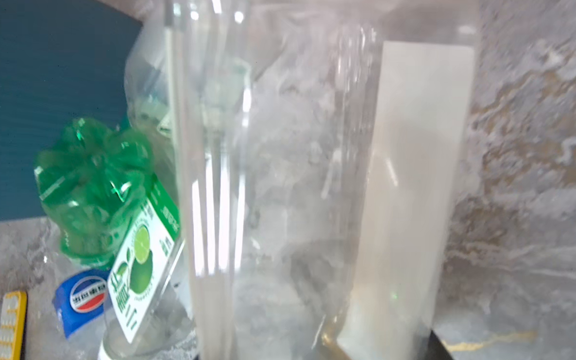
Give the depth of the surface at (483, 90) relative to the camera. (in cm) 12.8 cm.
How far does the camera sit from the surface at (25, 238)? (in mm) 549 mm.
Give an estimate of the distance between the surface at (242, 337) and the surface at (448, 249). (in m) 0.089 m.
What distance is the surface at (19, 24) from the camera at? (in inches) 9.1 in.
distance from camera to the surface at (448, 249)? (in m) 0.137 m.
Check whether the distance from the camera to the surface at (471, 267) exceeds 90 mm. Yes.
